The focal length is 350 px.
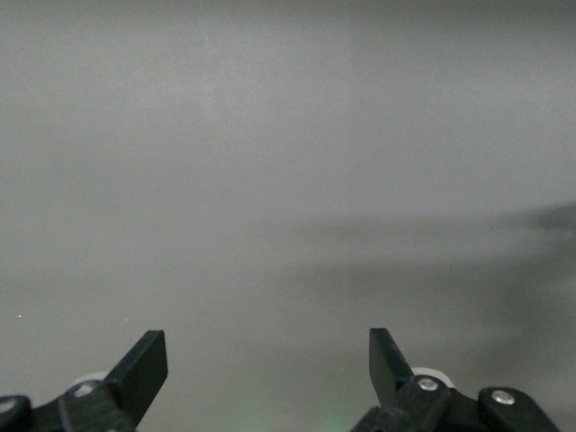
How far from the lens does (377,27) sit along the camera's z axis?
0.494 m

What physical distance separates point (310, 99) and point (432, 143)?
197 millimetres

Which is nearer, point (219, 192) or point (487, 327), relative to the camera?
point (219, 192)

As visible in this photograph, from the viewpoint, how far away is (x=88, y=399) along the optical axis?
0.101 meters

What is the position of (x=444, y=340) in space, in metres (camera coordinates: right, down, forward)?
(0.268, 0.211, 0.605)

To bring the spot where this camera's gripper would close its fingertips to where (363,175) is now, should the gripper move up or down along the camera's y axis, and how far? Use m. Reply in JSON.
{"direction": "up", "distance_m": 0.131}

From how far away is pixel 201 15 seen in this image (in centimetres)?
49.5

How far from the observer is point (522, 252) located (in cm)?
56.7

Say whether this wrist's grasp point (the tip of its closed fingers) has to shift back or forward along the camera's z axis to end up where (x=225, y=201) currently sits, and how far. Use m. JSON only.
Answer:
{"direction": "forward", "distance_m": 0.391}

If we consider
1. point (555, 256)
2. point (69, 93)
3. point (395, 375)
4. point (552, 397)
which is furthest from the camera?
point (552, 397)

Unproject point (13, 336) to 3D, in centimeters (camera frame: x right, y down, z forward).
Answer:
(-49.2, 20.7, 61.5)

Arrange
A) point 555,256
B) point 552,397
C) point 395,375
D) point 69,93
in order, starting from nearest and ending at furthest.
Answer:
point 395,375 < point 69,93 < point 555,256 < point 552,397

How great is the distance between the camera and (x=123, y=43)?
0.504 metres

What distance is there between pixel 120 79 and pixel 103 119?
0.215 ft

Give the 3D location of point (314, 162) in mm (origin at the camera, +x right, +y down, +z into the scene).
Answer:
(37, -89, 539)

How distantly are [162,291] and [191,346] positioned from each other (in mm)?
113

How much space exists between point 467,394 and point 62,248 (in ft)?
2.474

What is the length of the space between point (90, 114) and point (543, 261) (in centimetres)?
75.9

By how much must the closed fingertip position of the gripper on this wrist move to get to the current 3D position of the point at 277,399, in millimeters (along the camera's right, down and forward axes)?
(-14, 267, 473)

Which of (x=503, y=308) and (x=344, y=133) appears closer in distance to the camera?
(x=344, y=133)

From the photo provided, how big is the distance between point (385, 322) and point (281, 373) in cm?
20.8

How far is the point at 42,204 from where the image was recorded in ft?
1.837

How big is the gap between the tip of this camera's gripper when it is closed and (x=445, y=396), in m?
0.085

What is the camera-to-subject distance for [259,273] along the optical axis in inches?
22.89

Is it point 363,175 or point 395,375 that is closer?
point 395,375

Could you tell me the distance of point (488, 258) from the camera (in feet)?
1.871

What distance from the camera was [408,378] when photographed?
0.114 metres
